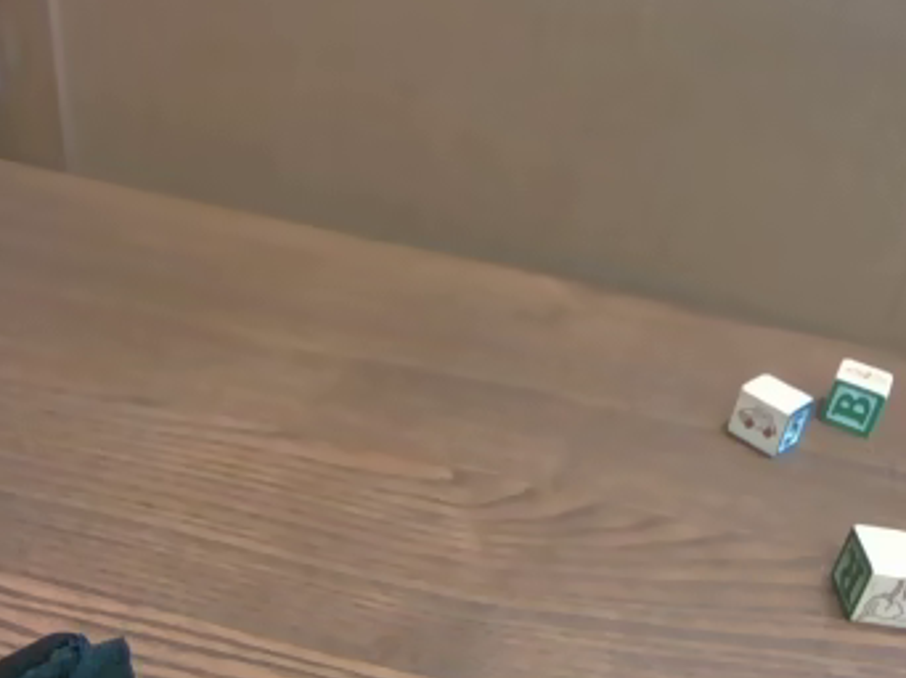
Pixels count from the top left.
Q: Given a 56 mm finger opening, is the letter cube at (774, 406) narrow enough? Write 1 for yes and 0 for no.
A: 1
Q: answer left or right: which way must the letter cube at (774, 406) move to be horizontally centred in the image?
A: left
